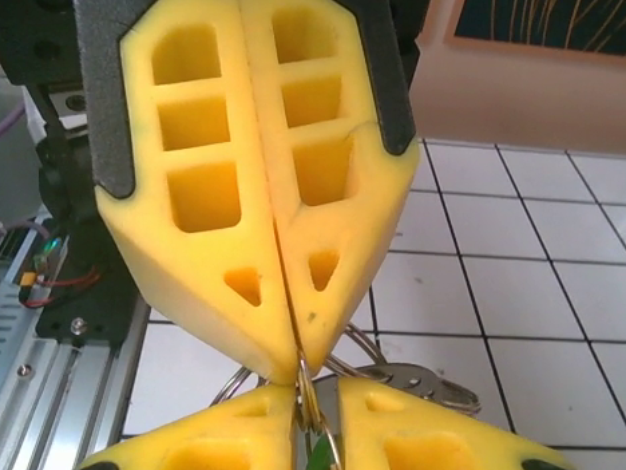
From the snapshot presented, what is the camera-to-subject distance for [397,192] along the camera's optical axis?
83mm

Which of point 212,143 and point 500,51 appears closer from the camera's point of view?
point 212,143

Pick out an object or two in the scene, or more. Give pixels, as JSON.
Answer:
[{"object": "keyring", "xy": [407, 375]}]

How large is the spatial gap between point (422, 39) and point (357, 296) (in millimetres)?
666

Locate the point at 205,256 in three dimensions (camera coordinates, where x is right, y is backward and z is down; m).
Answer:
(-0.016, -0.077, 0.003)

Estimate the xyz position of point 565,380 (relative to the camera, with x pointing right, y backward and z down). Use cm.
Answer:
(21.7, -46.1, 12.6)

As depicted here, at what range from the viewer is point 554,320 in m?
0.51

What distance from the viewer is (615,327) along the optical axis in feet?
1.68

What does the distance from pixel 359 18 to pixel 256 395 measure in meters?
0.06

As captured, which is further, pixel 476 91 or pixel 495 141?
pixel 495 141

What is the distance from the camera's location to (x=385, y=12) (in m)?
0.09

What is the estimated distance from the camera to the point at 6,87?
662 mm

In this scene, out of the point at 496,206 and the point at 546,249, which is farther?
the point at 496,206

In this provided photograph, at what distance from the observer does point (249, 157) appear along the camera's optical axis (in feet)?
0.26

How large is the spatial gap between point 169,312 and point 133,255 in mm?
17

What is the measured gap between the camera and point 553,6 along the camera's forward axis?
25.74 inches

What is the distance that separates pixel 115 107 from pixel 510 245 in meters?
0.55

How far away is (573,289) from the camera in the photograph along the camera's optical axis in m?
0.54
